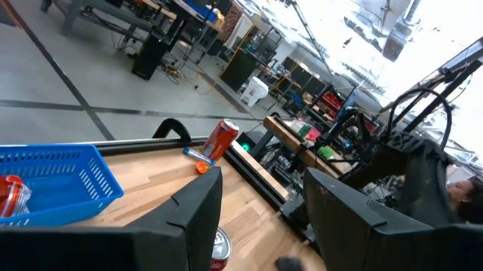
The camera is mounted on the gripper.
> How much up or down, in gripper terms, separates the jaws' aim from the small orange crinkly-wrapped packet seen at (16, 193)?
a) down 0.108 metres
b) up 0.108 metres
a
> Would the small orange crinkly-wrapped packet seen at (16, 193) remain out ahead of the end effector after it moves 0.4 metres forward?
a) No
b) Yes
a
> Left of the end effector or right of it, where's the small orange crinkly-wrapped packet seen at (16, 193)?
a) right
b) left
b
